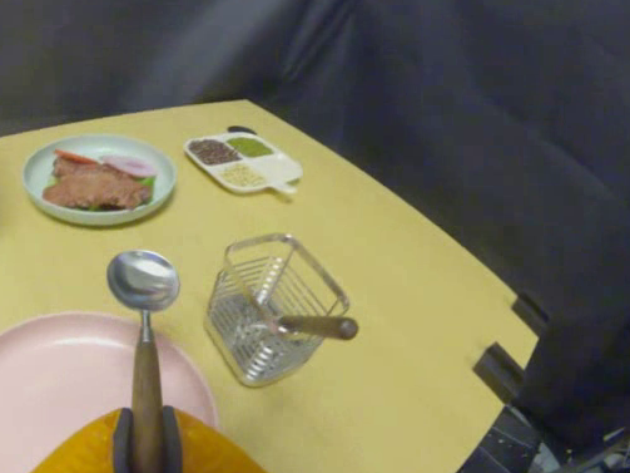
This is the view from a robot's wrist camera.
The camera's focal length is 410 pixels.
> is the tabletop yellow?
yes, the tabletop is yellow.
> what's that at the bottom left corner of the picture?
it's a pink plate, partly cut off by the edge of the picture.
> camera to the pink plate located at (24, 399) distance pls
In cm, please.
23.1
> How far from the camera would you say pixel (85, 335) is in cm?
29.6
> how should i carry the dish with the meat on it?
keep it level and hold it by the rim so the food doesn't slide off.
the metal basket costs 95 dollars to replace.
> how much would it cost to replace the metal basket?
95 dollars
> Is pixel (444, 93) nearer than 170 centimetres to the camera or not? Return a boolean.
True
